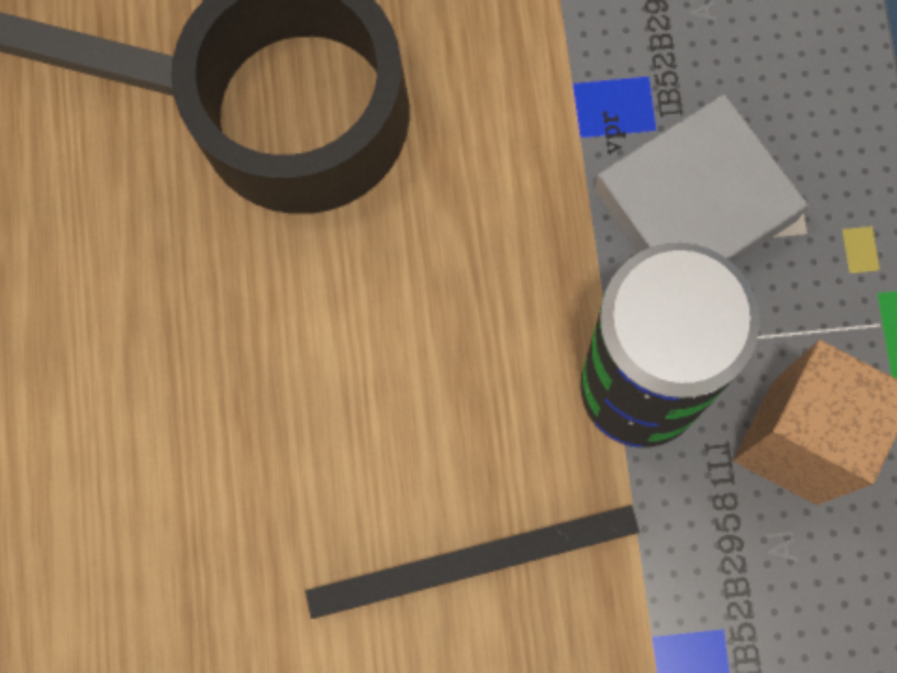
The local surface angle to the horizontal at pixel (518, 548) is 0 deg.
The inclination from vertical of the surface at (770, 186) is 90 deg.
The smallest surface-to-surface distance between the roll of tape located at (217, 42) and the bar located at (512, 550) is 6.3 inches.
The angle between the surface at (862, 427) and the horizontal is 0 deg.
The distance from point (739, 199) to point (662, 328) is 5.8 inches.
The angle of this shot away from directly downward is 13 deg.
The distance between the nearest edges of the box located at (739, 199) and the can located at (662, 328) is 0.6 inches.
